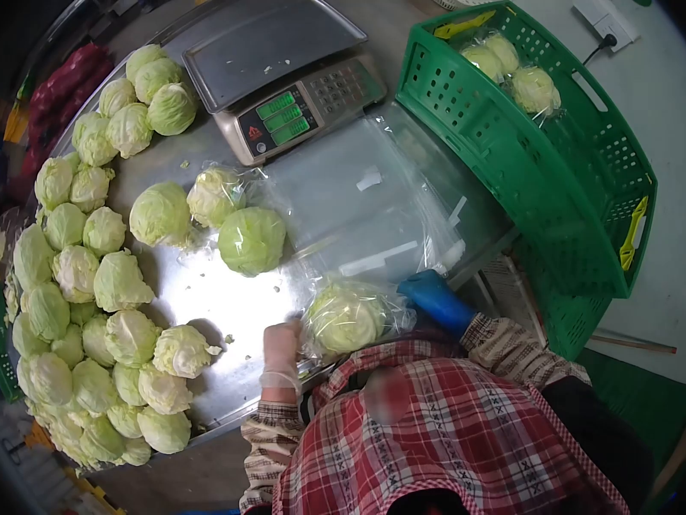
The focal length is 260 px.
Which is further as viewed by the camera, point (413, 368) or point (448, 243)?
point (448, 243)

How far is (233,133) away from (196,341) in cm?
40.2

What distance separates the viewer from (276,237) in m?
0.427

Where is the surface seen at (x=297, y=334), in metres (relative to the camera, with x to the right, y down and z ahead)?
(-0.074, 0.125, 0.413)

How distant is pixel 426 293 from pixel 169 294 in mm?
524

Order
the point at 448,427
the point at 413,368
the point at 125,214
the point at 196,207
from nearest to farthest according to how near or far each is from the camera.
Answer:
the point at 448,427 → the point at 413,368 → the point at 196,207 → the point at 125,214

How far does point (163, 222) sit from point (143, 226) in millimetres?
41

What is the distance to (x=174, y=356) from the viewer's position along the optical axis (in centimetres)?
39.0

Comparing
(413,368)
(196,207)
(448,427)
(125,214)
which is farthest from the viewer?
(125,214)

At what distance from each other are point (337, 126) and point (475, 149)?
10.85 inches

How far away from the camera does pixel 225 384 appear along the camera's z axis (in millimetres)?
492

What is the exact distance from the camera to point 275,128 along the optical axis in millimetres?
445

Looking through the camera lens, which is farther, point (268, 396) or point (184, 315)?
point (184, 315)

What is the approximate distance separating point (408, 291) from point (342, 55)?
1.553 ft

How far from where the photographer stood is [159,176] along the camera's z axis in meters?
0.490

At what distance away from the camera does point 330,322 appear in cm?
38.3

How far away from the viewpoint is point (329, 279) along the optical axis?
19.56 inches

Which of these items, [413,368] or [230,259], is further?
[230,259]

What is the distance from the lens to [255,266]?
0.403m

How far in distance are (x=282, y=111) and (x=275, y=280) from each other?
32.4 centimetres

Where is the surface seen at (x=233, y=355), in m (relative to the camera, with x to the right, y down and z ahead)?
(-0.232, 0.207, 0.499)

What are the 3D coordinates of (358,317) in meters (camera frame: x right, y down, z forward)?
(0.023, 0.088, 0.382)

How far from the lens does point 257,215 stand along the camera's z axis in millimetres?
402
